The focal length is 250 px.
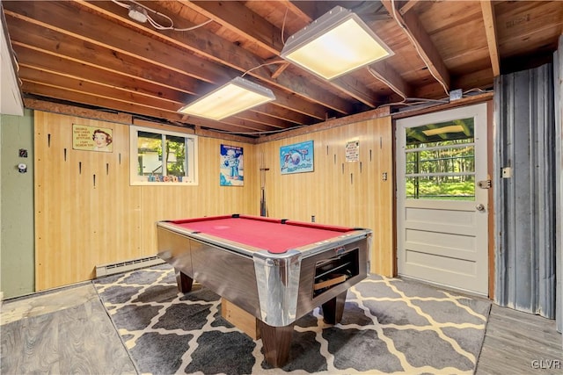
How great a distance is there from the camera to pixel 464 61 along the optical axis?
8.36ft

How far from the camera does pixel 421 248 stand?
319 cm

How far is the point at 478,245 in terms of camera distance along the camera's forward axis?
2.77 metres

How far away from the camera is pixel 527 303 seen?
238 cm

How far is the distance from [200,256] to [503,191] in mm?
2998

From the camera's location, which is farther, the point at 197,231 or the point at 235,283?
the point at 197,231

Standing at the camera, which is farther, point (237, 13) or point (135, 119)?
point (135, 119)

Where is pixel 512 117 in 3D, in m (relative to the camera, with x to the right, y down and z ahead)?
(2.29, -0.70, 2.45)

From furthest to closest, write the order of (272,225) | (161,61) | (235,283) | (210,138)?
(210,138)
(272,225)
(161,61)
(235,283)

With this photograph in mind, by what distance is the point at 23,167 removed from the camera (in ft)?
9.50

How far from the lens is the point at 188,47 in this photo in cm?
197

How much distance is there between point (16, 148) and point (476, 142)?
5270 millimetres

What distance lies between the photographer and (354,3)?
170cm

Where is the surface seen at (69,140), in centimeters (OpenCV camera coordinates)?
(-277, -61, 321)

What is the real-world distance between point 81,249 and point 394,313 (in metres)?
3.88

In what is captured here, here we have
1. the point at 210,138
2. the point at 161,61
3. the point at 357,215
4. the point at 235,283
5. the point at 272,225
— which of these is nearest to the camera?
the point at 235,283

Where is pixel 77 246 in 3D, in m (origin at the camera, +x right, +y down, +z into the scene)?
(-2.69, 0.78, 3.26)

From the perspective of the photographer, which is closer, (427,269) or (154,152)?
(427,269)

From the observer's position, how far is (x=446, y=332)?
206cm

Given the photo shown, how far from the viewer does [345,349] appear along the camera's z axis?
6.07 ft

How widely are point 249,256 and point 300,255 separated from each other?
32cm

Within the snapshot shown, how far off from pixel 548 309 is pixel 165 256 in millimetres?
3704

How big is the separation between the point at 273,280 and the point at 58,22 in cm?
231
